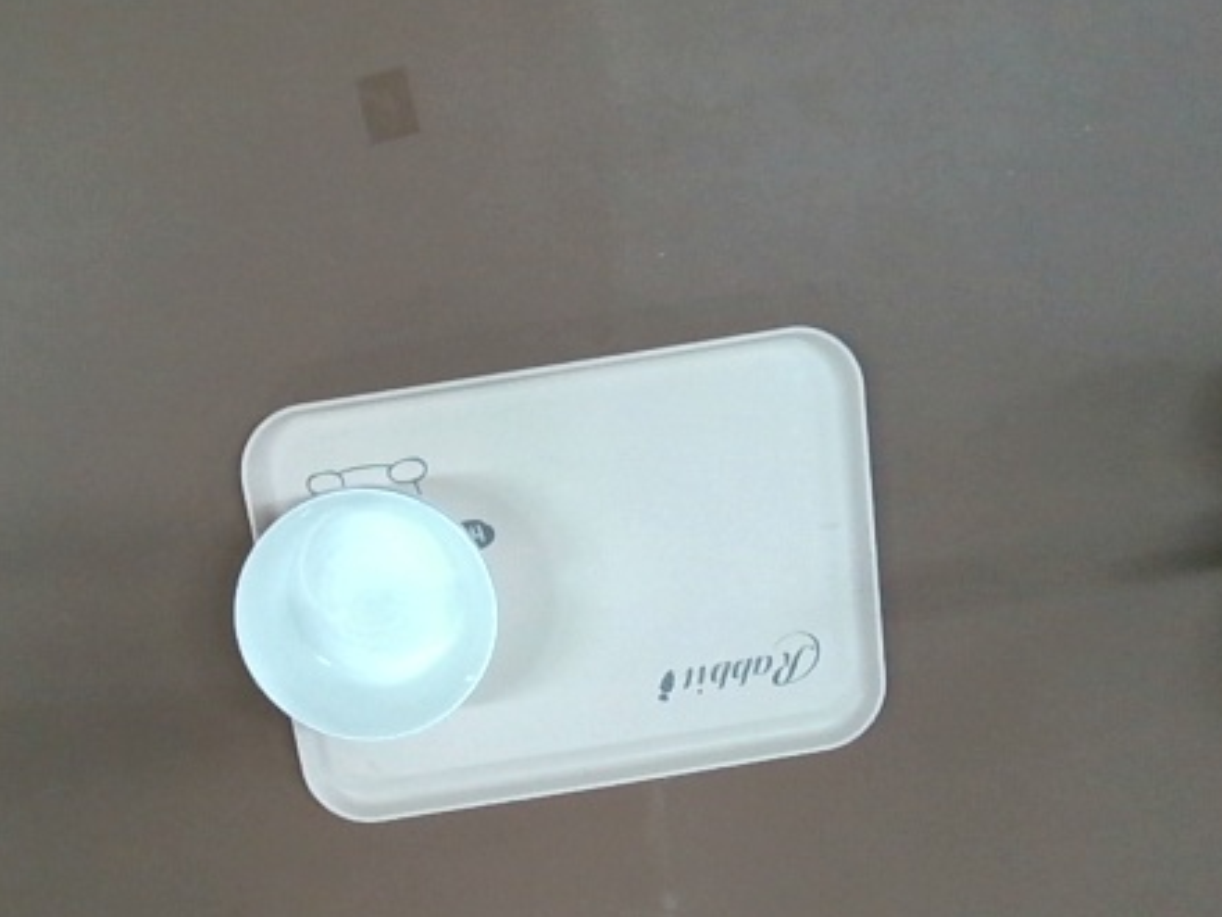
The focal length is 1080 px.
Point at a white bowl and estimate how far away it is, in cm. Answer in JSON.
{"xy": [362, 593], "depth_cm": 53.0}
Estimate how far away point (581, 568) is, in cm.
54.6
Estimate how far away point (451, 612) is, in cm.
52.4
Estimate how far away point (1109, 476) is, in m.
0.544
